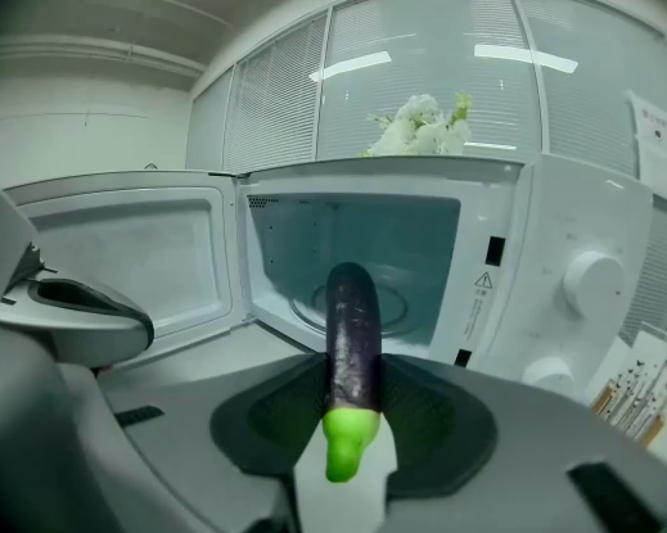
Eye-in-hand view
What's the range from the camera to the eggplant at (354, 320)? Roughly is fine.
About 0.12 metres.
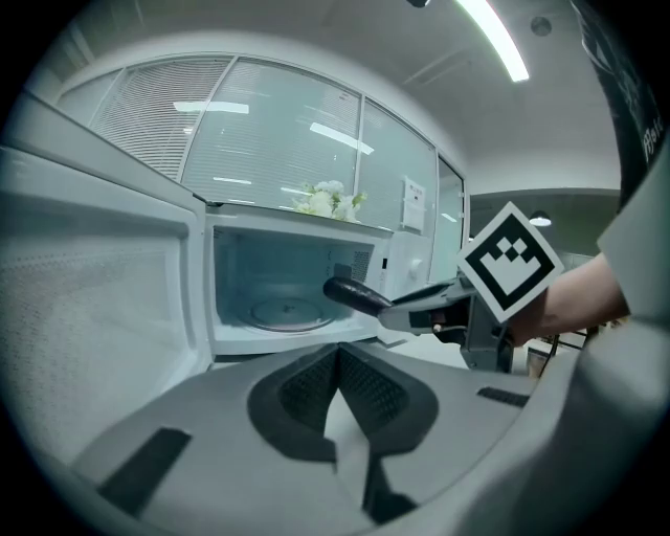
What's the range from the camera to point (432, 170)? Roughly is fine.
About 1.43 metres.
